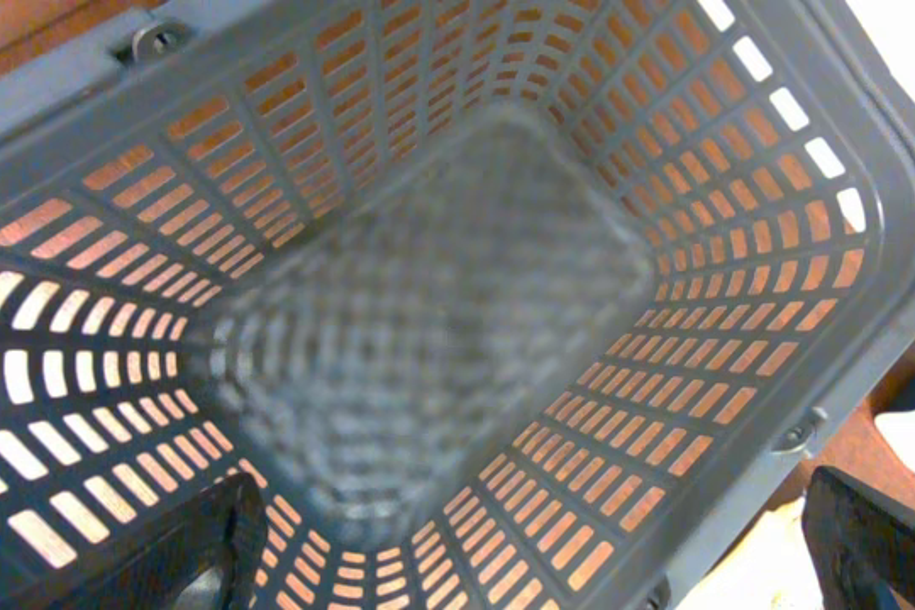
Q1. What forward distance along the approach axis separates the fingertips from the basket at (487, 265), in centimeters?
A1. 36.7

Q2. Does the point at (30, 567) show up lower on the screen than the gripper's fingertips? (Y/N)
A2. Y

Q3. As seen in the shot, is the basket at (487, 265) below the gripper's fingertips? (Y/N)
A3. N

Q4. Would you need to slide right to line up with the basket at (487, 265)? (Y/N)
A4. N

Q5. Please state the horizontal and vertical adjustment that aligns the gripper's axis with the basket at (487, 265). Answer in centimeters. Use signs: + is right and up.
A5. (-4.4, -10.3)

